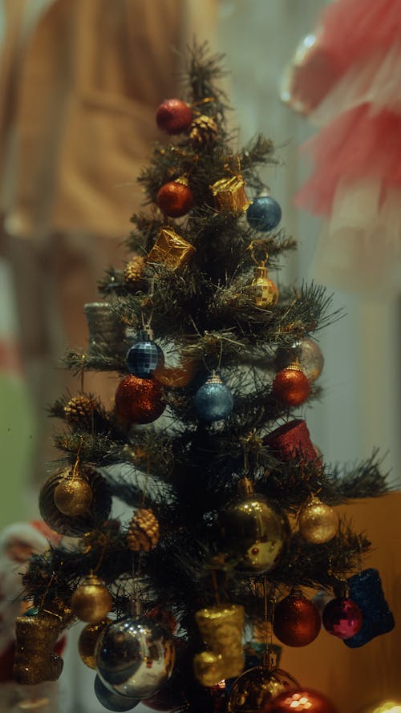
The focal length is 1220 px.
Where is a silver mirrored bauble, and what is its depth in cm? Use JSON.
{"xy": [135, 657], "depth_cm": 88.9}
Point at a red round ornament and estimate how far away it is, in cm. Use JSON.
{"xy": [299, 702], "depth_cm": 90.6}
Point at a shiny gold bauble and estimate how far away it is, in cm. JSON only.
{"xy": [253, 533], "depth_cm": 90.5}
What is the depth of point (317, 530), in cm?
93.1
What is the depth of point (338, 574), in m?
0.979
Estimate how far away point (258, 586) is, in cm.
97.6
